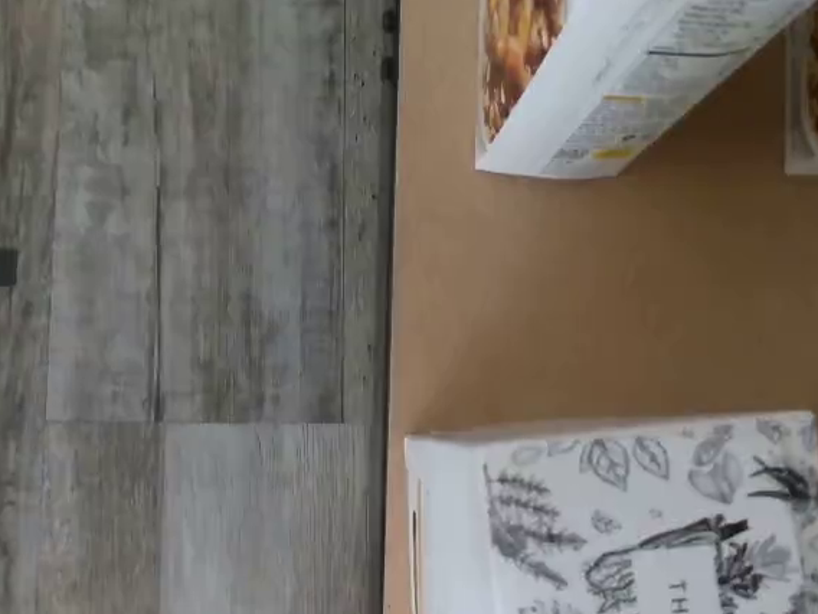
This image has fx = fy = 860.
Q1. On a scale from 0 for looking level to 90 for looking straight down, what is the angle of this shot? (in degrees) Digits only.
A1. 81

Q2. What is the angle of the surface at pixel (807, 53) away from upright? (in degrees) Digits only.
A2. 1

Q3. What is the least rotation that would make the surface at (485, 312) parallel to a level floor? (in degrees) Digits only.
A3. 0

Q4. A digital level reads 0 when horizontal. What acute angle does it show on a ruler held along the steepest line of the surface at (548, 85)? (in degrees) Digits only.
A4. 89

